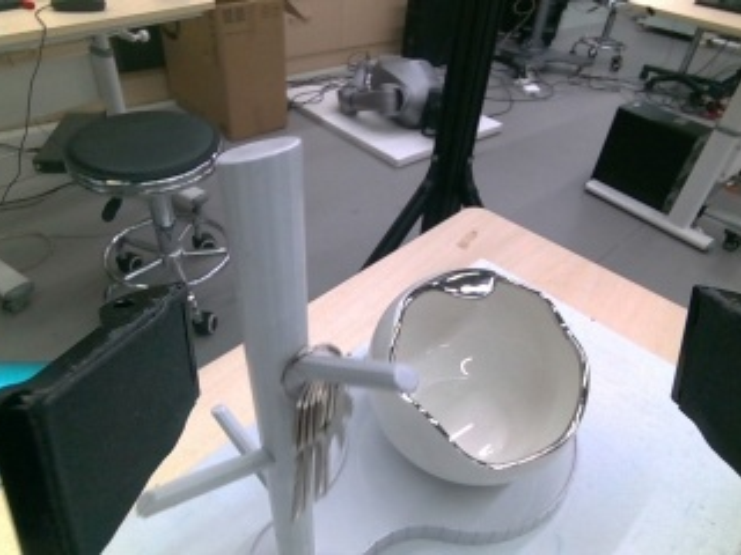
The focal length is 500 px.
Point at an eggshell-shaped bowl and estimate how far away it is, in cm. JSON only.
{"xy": [487, 417], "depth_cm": 34.6}
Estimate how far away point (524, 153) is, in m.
2.282
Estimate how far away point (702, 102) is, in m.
3.038
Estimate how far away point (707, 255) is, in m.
1.775
